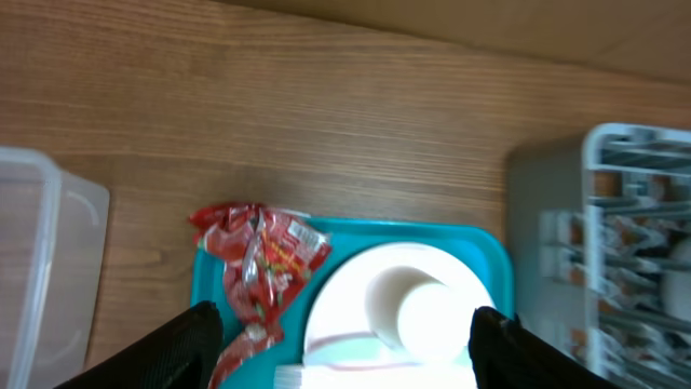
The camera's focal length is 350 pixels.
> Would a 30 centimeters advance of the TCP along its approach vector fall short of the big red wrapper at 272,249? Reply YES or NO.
NO.
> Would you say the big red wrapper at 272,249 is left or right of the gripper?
left
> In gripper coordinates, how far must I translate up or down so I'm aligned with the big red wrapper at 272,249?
10.4 centimeters down.
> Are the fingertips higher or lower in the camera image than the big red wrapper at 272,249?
Lower.
